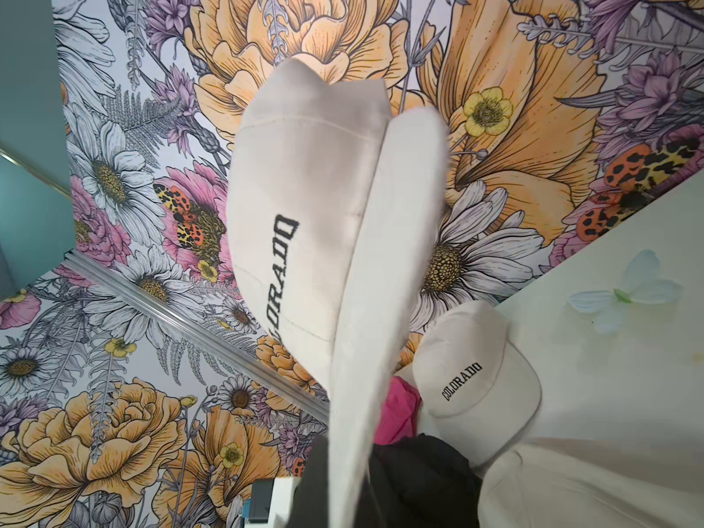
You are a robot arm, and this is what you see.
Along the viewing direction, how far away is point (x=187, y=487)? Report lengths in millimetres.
roughly 653 mm
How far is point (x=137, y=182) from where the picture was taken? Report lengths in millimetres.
roughly 634 mm
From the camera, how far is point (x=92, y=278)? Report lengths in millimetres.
roughly 798 mm
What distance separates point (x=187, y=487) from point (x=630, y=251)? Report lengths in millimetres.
roughly 941 mm
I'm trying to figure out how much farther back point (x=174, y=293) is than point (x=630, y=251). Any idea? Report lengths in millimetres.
roughly 394 mm
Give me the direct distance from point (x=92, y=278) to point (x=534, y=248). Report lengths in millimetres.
roughly 1095 mm
